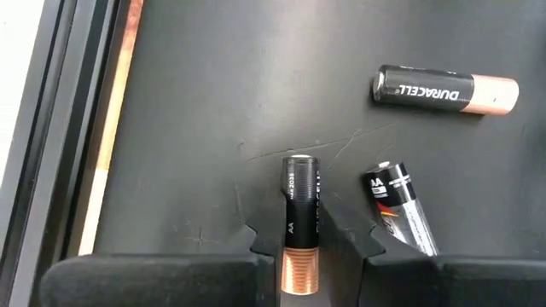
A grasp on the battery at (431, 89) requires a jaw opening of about 0.5 inches.
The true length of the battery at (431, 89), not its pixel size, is 1.9 inches.
